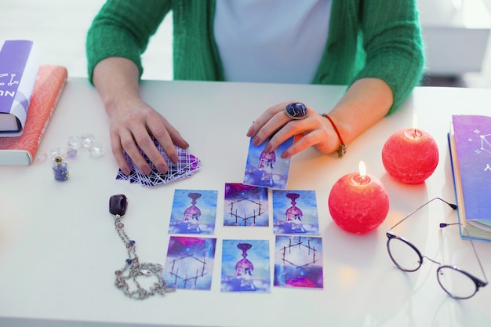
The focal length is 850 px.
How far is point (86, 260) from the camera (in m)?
1.146
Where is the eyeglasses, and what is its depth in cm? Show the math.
Location: (443, 272)
Edge pixels: (387, 230), (478, 289)
Apparent span = sqrt((478 - 387)**2 + (289 - 230)**2) = 108 px
Physical span ~ 14.4 cm
Distance = focal length * physical span / apparent span = 850 * 14.4 / 108 = 113.3 cm
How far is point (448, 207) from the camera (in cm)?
122.5
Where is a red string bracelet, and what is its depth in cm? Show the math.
Location: (339, 136)
Edge pixels: (326, 114), (343, 154)
Apparent span = sqrt((343 - 326)**2 + (154 - 114)**2) = 43 px
Physical span ~ 6.9 cm
Distance = focal length * physical span / apparent span = 850 * 6.9 / 43 = 136.4 cm
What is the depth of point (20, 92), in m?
1.347
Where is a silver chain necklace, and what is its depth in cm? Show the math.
Location: (133, 259)
Edge pixels: (111, 196), (147, 296)
Apparent span = sqrt((147 - 111)**2 + (296 - 196)**2) = 106 px
Physical span ~ 14.2 cm
Distance = focal length * physical span / apparent span = 850 * 14.2 / 106 = 113.9 cm
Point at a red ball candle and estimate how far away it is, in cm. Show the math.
Location: (358, 202)
Edge pixels: (358, 233), (360, 161)
Apparent span = sqrt((360 - 358)**2 + (233 - 161)**2) = 72 px
Physical span ~ 9.7 cm
Distance = focal length * physical span / apparent span = 850 * 9.7 / 72 = 114.5 cm
